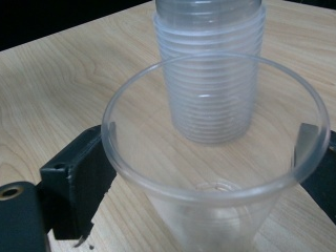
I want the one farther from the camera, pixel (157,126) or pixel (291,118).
pixel (157,126)
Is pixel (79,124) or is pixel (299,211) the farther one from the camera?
pixel (79,124)
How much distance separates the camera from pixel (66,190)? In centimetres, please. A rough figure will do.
7
